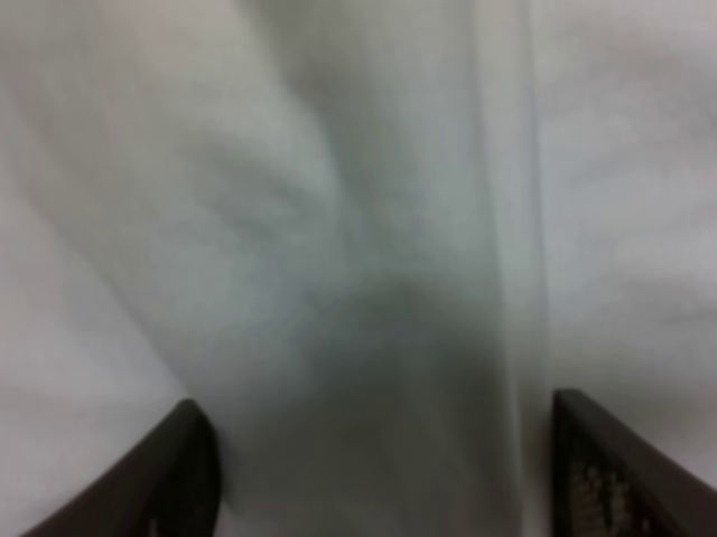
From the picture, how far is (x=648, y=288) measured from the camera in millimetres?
110

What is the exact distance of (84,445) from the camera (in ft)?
0.391

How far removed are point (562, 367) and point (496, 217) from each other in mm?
29

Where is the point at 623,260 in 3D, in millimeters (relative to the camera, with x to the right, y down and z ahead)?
(42, -2, 108)

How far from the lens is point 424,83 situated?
0.321 ft

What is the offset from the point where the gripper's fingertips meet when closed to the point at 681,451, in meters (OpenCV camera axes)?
(0.053, 0.001, 0.001)

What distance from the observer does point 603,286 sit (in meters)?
0.109

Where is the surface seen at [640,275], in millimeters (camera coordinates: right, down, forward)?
(45, 1, 109)

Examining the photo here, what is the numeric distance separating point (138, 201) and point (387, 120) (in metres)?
0.040

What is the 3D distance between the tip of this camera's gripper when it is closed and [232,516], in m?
0.030

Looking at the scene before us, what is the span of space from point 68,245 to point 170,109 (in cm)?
2.8

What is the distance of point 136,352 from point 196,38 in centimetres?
5.2

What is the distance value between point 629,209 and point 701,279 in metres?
0.018

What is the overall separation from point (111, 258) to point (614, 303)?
8.1 cm

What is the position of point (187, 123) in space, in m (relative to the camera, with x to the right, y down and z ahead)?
(-0.025, -0.022, 0.100)

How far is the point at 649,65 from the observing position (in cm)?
10.0

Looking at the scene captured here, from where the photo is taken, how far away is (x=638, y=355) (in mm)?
114

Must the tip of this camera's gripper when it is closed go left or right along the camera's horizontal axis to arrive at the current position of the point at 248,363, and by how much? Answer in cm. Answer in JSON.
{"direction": "left", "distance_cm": 2.3}

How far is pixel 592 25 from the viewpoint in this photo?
9.7 centimetres

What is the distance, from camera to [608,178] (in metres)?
0.104

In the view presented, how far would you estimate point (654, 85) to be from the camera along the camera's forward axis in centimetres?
10.1
